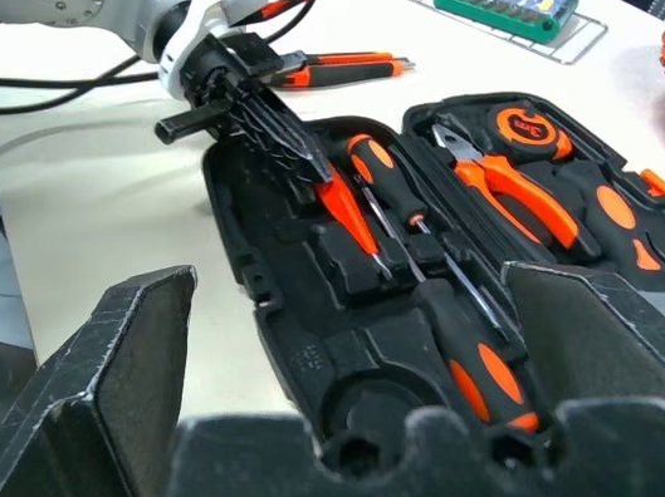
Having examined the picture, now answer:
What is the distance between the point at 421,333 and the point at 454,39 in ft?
1.351

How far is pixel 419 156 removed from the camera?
33.5 cm

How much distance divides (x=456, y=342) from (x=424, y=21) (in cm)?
44.7

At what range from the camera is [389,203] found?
1.042 feet

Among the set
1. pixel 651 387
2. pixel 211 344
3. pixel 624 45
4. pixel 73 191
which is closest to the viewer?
pixel 651 387

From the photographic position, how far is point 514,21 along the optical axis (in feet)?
1.804

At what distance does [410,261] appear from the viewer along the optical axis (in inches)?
11.10

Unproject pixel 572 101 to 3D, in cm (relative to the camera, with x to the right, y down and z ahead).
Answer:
(22.9, -14.1, 48.5)

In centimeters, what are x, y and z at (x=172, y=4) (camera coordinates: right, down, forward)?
(-9.3, -14.3, 29.1)

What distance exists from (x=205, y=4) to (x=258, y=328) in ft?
0.572

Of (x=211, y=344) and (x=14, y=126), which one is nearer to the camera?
(x=211, y=344)

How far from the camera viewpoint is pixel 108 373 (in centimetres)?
5.9

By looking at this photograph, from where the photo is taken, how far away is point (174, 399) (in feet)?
0.267

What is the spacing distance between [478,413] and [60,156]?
0.300m

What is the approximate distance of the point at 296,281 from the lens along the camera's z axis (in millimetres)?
268

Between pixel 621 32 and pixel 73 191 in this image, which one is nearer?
pixel 73 191

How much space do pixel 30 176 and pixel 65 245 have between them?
0.223 ft

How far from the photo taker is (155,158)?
0.337 m

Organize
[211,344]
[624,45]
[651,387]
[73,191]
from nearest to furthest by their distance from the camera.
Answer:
[651,387]
[211,344]
[73,191]
[624,45]

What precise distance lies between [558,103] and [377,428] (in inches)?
15.40

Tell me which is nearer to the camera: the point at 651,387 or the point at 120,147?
the point at 651,387

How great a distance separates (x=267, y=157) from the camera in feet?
1.071

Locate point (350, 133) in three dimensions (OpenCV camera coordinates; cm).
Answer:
(1.2, -8.0, 35.2)
